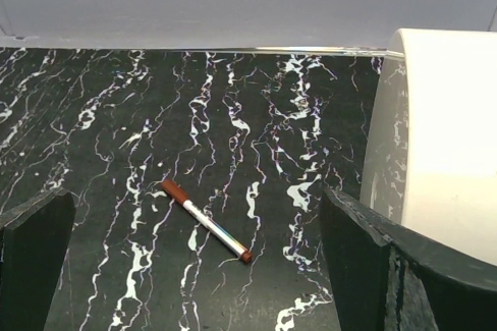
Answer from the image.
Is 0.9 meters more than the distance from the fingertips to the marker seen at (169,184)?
yep
